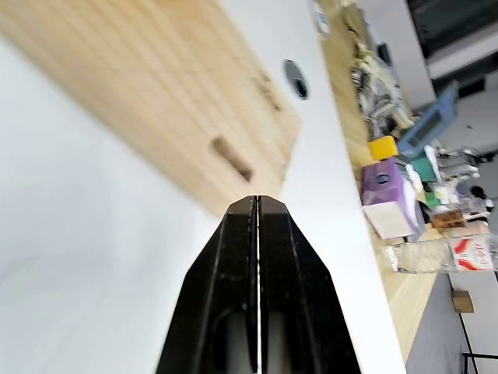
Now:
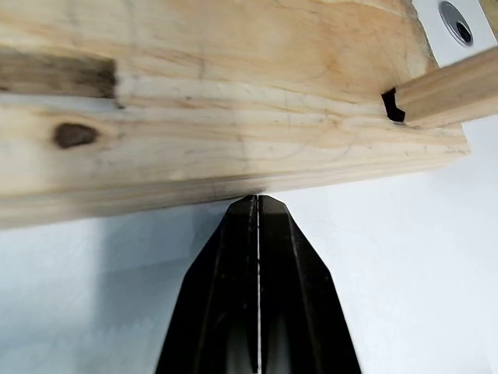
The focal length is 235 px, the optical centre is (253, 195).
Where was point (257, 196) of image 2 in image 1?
on the gripper
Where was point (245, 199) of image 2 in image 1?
on the gripper
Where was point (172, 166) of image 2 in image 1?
out of view
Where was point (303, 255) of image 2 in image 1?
on the gripper
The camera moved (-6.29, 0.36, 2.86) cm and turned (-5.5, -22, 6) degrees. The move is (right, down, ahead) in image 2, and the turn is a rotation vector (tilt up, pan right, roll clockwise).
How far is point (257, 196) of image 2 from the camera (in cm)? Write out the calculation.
In image 1: it moves with the camera, so can't triangulate
Estimated depth ≈ 9.1 cm
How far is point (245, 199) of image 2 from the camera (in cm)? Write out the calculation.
In image 1: it moves with the camera, so can't triangulate
Estimated depth ≈ 8.5 cm
